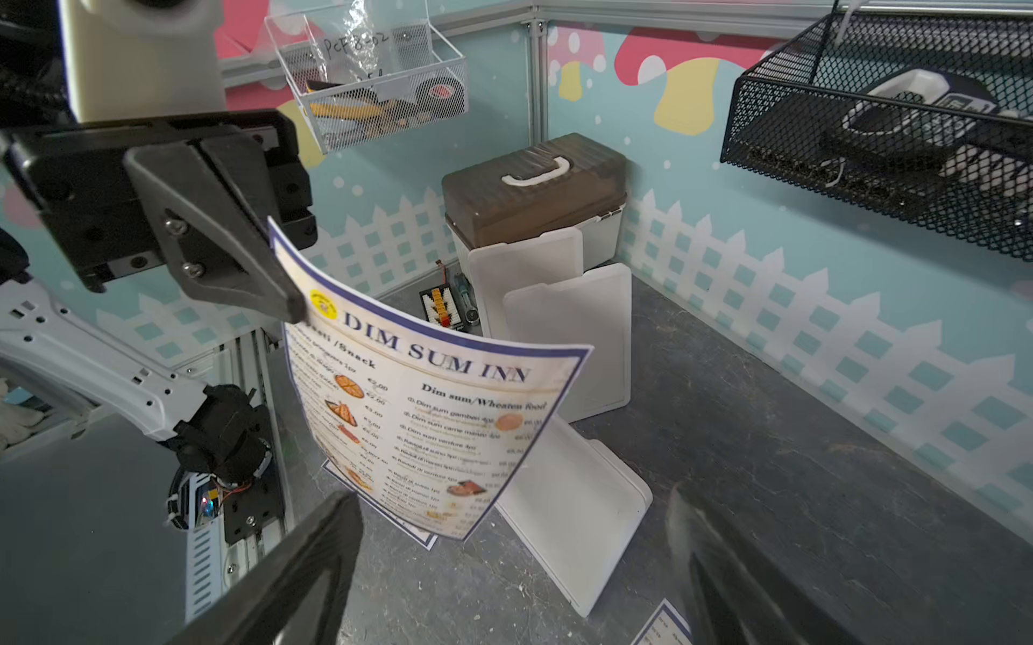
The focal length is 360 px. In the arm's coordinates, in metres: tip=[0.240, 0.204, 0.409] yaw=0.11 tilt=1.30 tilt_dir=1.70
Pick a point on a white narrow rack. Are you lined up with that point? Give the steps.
White narrow rack: at (575, 502)
Spot straight below the gripper: below the picture
Gap right in the picture ≈ 0.050 m
Gap up in the picture ≈ 0.112 m
Picture right, in the arm's axes = (cos(yaw), sin(yaw)) = (cos(0.11), sin(0.11)) = (0.994, 0.110)
Picture up, in the arm's axes = (-sin(yaw), cos(yaw)) = (-0.110, 0.994)
Move = gap right * picture right + gap up * picture up = 0.050 * (0.994, 0.110) + 0.112 * (-0.110, 0.994) = (0.037, 0.117) m
New position = tip + move = (0.240, 0.204) + (0.037, 0.117) = (0.277, 0.321) m
Distance to move = sqrt(0.037^2 + 0.117^2) = 0.123 m
Lined up (within 0.02 m)? 0.123 >= 0.02, so no
